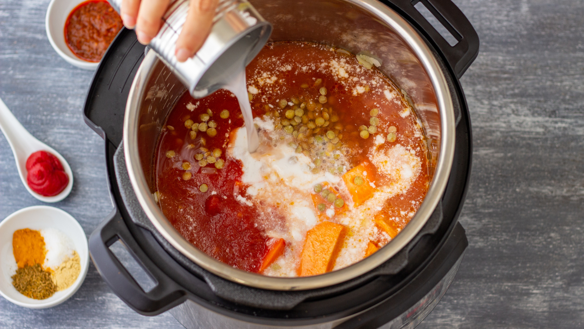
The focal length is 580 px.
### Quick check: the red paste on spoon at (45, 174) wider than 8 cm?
no

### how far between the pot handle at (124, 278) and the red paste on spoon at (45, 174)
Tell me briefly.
They're about 20.1 cm apart.

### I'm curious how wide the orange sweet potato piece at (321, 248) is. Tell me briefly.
About 2.7 cm across.

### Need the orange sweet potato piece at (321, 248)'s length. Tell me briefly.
Maybe 4.7 cm.

